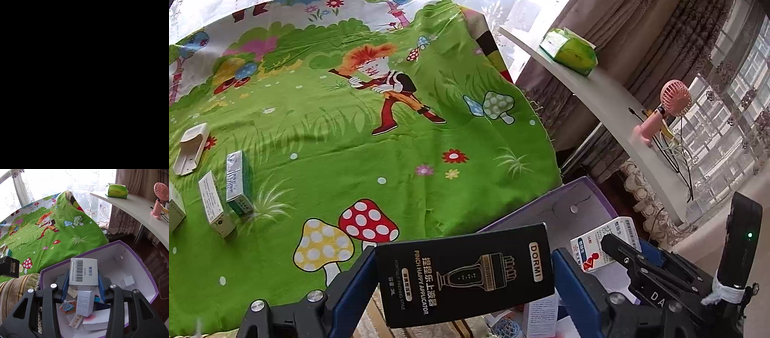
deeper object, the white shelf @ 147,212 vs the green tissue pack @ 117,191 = green tissue pack
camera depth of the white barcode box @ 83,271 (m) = 0.104
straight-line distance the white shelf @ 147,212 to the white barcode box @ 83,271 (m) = 0.420
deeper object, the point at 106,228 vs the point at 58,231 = point at 106,228
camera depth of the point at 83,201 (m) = 0.638
